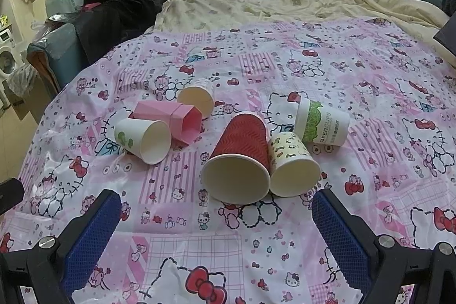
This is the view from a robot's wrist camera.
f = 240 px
> Which is the far one, the small yellow-patterned cup at (292, 167) or the small tan-mouthed cup at (197, 98)?
small tan-mouthed cup
> What's the real length of the small yellow-patterned cup at (292, 167), longest dimension? Give it in mm.
85
